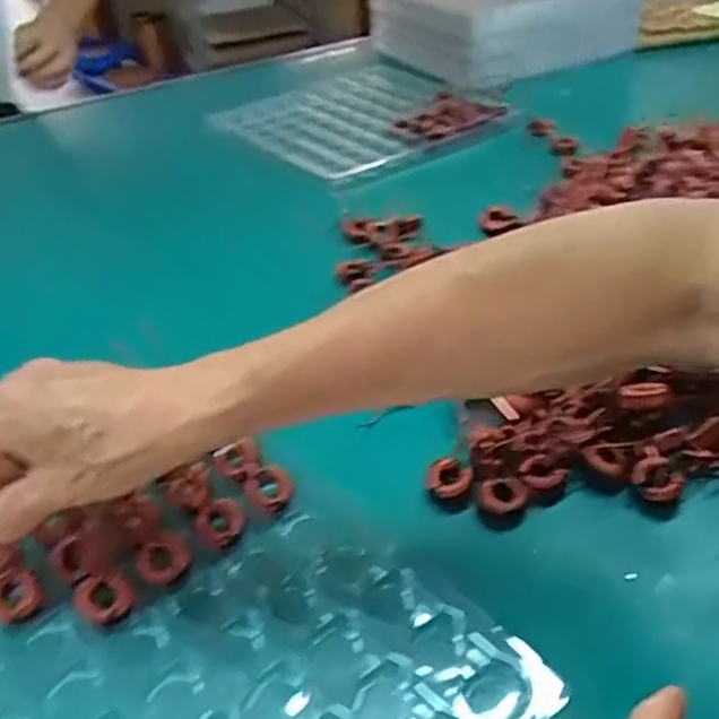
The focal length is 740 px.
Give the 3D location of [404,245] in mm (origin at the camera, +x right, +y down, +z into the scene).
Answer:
(39, -100, 649)

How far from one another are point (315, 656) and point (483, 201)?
1.845 feet

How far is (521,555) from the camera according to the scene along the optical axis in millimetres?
394

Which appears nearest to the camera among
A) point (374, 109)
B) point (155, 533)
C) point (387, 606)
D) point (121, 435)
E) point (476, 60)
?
point (121, 435)

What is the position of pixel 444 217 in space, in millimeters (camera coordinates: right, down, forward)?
(92, -153, 798)

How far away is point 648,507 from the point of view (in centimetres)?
40.3

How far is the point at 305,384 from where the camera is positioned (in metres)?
0.321

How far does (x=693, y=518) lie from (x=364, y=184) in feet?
1.658

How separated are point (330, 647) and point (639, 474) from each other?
0.195m

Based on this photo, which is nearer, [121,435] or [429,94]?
[121,435]

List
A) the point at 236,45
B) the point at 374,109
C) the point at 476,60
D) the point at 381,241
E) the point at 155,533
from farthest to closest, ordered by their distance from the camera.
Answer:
the point at 236,45
the point at 476,60
the point at 374,109
the point at 381,241
the point at 155,533

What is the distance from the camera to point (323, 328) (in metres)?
0.331

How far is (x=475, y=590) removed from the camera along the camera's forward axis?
380 millimetres

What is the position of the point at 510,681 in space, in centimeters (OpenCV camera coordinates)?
(6.6, 14.0, 32.1)

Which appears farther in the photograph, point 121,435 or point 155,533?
point 155,533

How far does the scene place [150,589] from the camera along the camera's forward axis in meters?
0.377

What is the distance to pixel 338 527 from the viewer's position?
0.413 metres

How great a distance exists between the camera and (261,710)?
1.061 ft

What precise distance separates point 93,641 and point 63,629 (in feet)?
0.061

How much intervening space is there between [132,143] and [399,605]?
0.745 meters

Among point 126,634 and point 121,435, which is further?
point 126,634

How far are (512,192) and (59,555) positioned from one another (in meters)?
0.563

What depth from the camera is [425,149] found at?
2.747 feet
